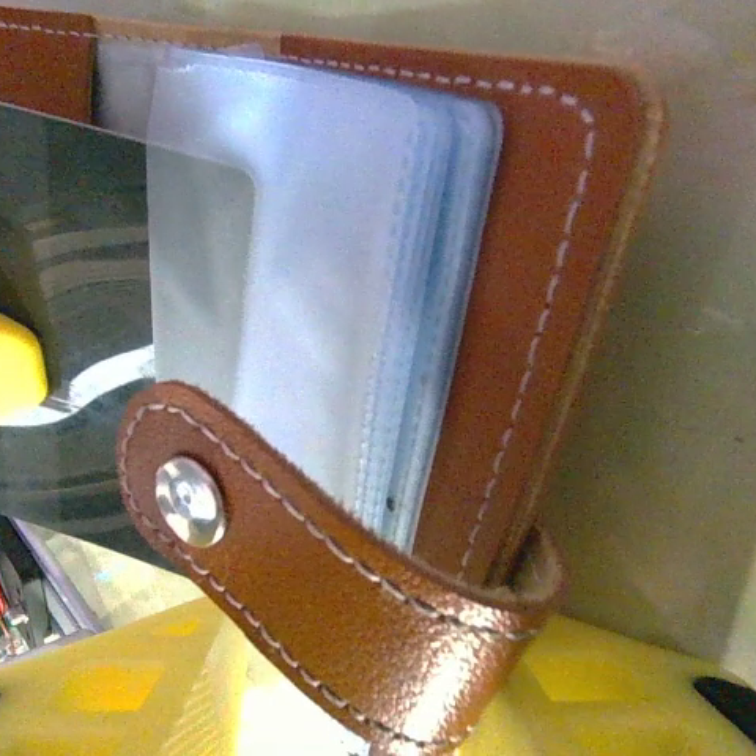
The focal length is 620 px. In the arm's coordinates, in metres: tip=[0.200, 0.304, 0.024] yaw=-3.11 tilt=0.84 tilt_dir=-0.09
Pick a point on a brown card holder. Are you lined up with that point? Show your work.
Brown card holder: pixel (534, 315)
Spot straight below the gripper: (403, 580)
Error right in the picture ≈ 0.027 m
Error up in the picture ≈ 0.051 m
Picture right, in the arm's axes = (cos(yaw), sin(yaw)) = (cos(-3.11), sin(-3.11)) = (-1.000, -0.032)
Picture up, in the arm's axes = (-sin(yaw), cos(yaw)) = (0.032, -1.000)
Move = error right × picture right + error up × picture up = 0.027 × (-1.000, -0.032) + 0.051 × (0.032, -1.000) = (-0.025, -0.052) m
Target = tip + move = (0.200, 0.304) + (-0.025, -0.052) = (0.175, 0.252) m
Length of the move = √((-0.025)² + (-0.052)²) = 0.058 m
Lined up (within 0.02 m)? 0.058 ≥ 0.02, so no
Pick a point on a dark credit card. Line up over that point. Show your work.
Dark credit card: pixel (48, 237)
Spot straight below the gripper: (403, 580)
Error right in the picture ≈ -0.052 m
Error up in the picture ≈ 0.056 m
Picture right, in the arm's axes = (cos(yaw), sin(yaw)) = (cos(-3.11), sin(-3.11)) = (-1.000, -0.032)
Picture up, in the arm's axes = (-sin(yaw), cos(yaw)) = (0.032, -1.000)
Move = error right × picture right + error up × picture up = -0.052 × (-1.000, -0.032) + 0.056 × (0.032, -1.000) = (0.054, -0.054) m
Target = tip + move = (0.200, 0.304) + (0.054, -0.054) = (0.254, 0.250) m
Length of the move = √(0.054² + (-0.054)²) = 0.076 m
Lined up already (within 0.02 m)? 0.076 ≥ 0.02, so no
